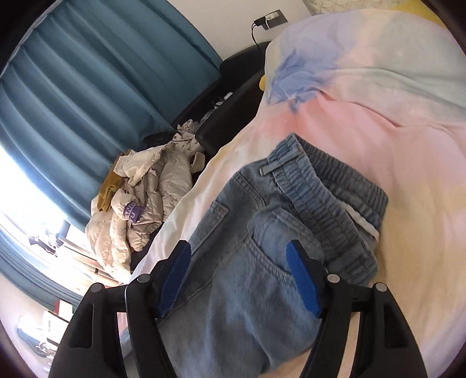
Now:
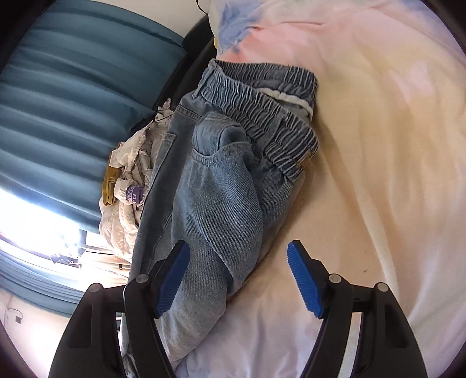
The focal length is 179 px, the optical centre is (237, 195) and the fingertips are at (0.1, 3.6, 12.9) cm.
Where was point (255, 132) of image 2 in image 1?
[328, 252]
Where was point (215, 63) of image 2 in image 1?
[300, 144]
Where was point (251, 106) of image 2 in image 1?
[330, 221]
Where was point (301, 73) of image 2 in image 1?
[380, 196]
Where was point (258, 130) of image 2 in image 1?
[331, 251]
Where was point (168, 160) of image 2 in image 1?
[214, 236]
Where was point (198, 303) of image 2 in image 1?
out of view
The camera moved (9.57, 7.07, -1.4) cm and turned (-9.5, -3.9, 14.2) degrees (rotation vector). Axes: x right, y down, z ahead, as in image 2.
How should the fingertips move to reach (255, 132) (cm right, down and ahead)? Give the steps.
Same point in image 1: (328, 252)
Lens distortion: too large to triangulate
Depth by eye ≈ 16.3 cm
Right of the camera ≈ 1.7 cm
Down from the camera ≈ -6.0 cm
Offset = (right, down, depth) - fingertips = (1.7, -6.0, 16.3) - (0.1, 3.6, 12.9) = (1.6, -9.6, 3.4) cm
Would the fingertips close on that exact spot? no
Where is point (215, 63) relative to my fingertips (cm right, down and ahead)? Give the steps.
Same point in image 1: (300, 144)
Lens distortion: too large to triangulate
Depth by eye ≈ 18.8 cm
Right of the camera ≈ -2.9 cm
Down from the camera ≈ -17.6 cm
Offset = (right, down, depth) - fingertips = (-2.9, -17.6, 18.8) - (0.1, 3.6, 12.9) = (-3.0, -21.2, 5.9) cm
Would the fingertips close on that exact spot? no
